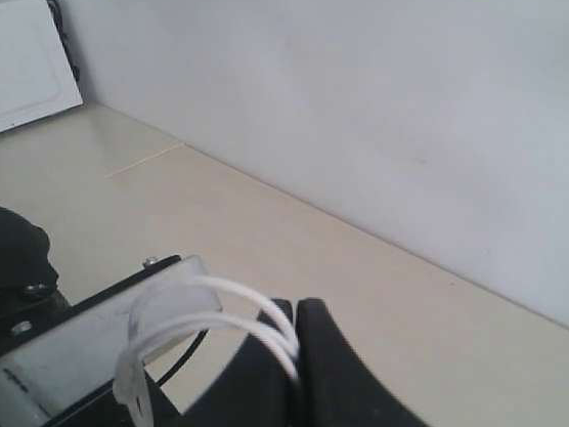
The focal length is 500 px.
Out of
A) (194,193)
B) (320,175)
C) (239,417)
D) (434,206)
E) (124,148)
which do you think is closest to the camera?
(239,417)

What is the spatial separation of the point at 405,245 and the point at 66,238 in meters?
0.469

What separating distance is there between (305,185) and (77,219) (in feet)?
1.147

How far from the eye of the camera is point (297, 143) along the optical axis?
643mm

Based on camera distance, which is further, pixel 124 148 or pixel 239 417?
pixel 124 148

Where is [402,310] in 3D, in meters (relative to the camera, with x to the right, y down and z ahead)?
(0.120, 0.099, 0.517)

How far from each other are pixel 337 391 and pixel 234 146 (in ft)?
2.321

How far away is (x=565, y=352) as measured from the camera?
0.449m

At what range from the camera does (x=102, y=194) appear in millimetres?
813

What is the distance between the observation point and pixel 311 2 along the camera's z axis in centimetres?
50.5

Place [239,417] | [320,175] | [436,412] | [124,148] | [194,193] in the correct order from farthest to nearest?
[124,148] → [194,193] → [320,175] → [436,412] → [239,417]

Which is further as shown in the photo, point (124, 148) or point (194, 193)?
point (124, 148)

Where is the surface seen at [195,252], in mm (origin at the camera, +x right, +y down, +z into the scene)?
(-113, 50, 650)

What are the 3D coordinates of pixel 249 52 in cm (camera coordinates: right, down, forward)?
(-4.4, -20.1, 62.6)

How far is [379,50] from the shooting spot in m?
0.468

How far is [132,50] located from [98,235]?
13.74 inches

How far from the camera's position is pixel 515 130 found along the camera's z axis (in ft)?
1.313

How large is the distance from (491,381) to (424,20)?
1.019 ft

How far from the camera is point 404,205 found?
0.550m

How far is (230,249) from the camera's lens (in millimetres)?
643

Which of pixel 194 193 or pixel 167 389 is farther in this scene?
pixel 194 193

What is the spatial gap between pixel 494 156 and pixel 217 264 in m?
0.344

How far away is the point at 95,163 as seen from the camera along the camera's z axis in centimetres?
91.0
